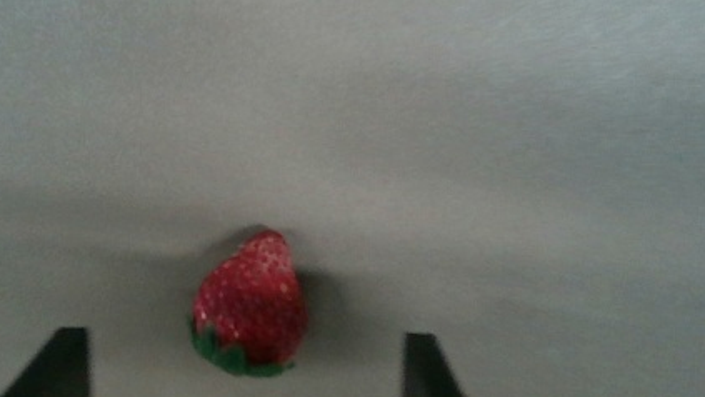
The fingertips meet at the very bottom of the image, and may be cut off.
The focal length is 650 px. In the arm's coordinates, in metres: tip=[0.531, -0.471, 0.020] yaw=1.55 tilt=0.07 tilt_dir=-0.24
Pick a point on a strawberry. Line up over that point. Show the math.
Strawberry: pixel (250, 311)
Going straight down, the gripper lands at: (247, 369)
Error right in the picture ~ 0.002 m
Error up in the picture ~ 0.016 m
Picture right, in the arm's axes = (cos(yaw), sin(yaw)) = (cos(1.55), sin(1.55)) = (0.021, 1.000)
Picture up, in the arm's axes = (-sin(yaw), cos(yaw)) = (-1.000, 0.021)
Move = error right * picture right + error up * picture up = 0.002 * (0.021, 1.000) + 0.016 * (-1.000, 0.021) = (-0.016, 0.002) m
Goal = tip + move = (0.531, -0.471) + (-0.016, 0.002) = (0.515, -0.469) m
Length of the move = sqrt((-0.016)**2 + 0.002**2) = 0.016 m
Already lined up (within 0.02 m)? 0.016 < 0.02, so yes
